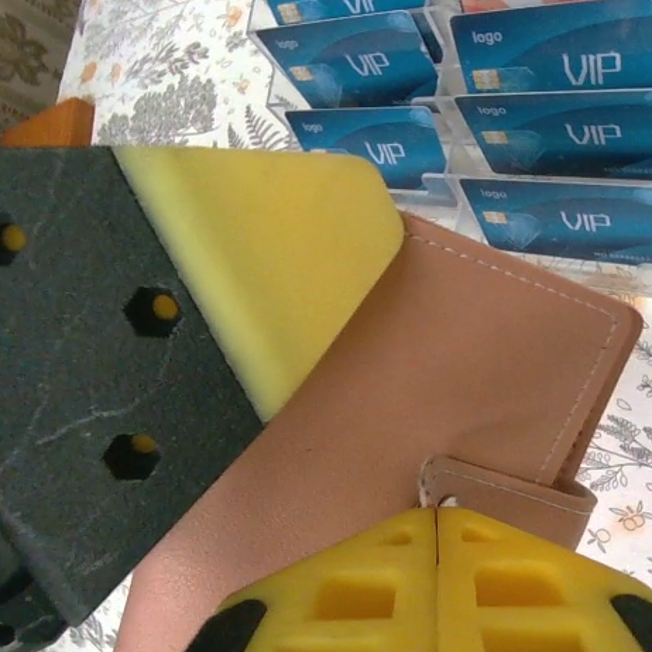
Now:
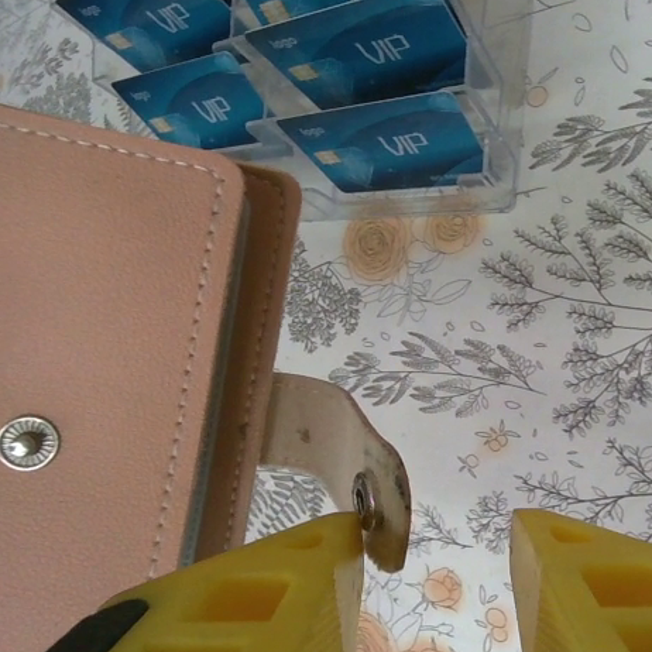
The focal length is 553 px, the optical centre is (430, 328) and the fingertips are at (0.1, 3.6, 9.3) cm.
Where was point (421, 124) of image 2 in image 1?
[613, 209]
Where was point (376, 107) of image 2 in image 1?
[573, 187]
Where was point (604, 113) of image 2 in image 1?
out of view
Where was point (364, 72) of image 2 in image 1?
[559, 148]
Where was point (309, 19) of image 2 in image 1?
[532, 97]
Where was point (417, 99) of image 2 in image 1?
[621, 188]
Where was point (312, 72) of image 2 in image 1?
[504, 139]
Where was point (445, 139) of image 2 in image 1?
[631, 225]
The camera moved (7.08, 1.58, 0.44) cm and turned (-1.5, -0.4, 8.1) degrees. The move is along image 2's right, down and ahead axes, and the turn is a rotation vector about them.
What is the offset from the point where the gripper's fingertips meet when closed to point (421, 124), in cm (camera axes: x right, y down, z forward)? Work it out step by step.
Match in image 1: (613, 209)
Lens distortion: small
With the camera's turn undone = (613, 209) rotated by (1.5, 0.4, -8.1) degrees = (599, 168)
Shift in x = 599 − 421 = 178 px
Pixels from centre = 599 − 430 = 169 px
Depth = (focal length × move right − pixels from centre × move ahead) ÷ shift = (553 × 7.08 − 169 × 0.44) ÷ 178 = (3915.24 − 74.36) ÷ 178 = 3840.88 ÷ 178 = 21.6 cm
Right of the camera = (x − centre x) × depth ÷ focal length = (421 − 430) × 21.6 ÷ 553 = -0.4 cm
Down from the camera = (y − centre y) × depth ÷ focal length = (124 − 328) × 21.6 ÷ 553 = -8.0 cm
From the fingertips = (right, down, depth) − fingertips = (-0.4, -8.0, 21.6) − (0.1, 3.6, 9.3) = (-0.5, -11.6, 12.3) cm
If I closed now, would that point be between the fingertips? no
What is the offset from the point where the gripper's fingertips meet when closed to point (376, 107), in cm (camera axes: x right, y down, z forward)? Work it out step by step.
Match in image 1: (573, 187)
Lens distortion: small
With the camera's turn undone = (573, 187) rotated by (1.5, 0.4, -8.1) degrees = (556, 152)
Shift in x = 556 − 376 = 180 px
Pixels from centre = 556 − 430 = 126 px
Depth = (focal length × move right − pixels from centre × move ahead) ÷ shift = (553 × 7.08 − 126 × 0.44) ÷ 180 = (3915.24 − 55.44) ÷ 180 = 3859.8 ÷ 180 = 21.4 cm
Right of the camera = (x − centre x) × depth ÷ focal length = (376 − 430) × 21.4 ÷ 553 = -2.1 cm
Down from the camera = (y − centre y) × depth ÷ focal length = (107 − 328) × 21.4 ÷ 553 = -8.6 cm
From the fingertips = (right, down, depth) − fingertips = (-2.1, -8.6, 21.4) − (0.1, 3.6, 9.3) = (-2.2, -12.2, 12.1) cm
If I closed now, would that point be between the fingertips? no
